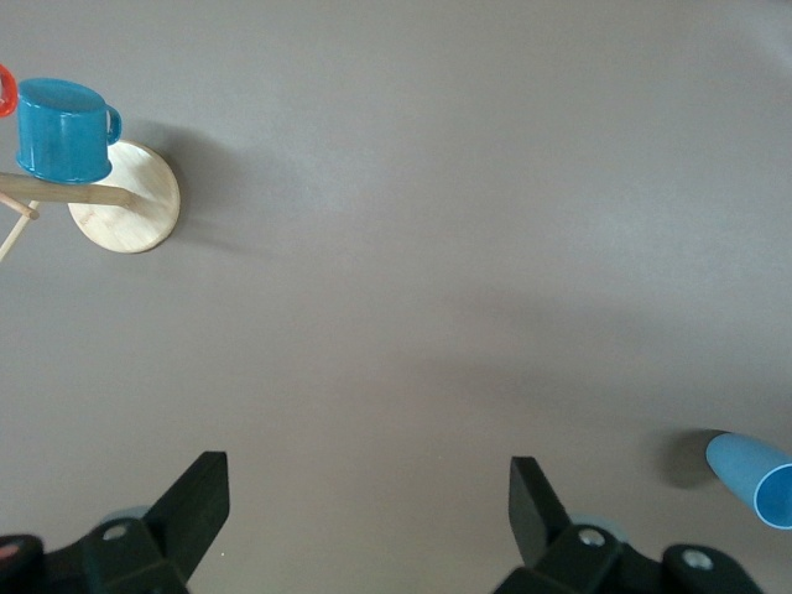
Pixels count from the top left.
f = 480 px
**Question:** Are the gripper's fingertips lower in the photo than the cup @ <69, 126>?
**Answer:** Yes.

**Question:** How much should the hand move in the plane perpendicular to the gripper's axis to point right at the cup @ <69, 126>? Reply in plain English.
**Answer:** Getting the TCP in line with the cup @ <69, 126> takes 27.6 cm left and 19.2 cm up.

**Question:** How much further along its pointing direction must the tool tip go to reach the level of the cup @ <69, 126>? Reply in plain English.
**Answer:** Looking down the gripper's axis, the fingertips are behind the cup @ <69, 126> by 26.4 cm.

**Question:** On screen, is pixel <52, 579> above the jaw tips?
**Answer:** No.

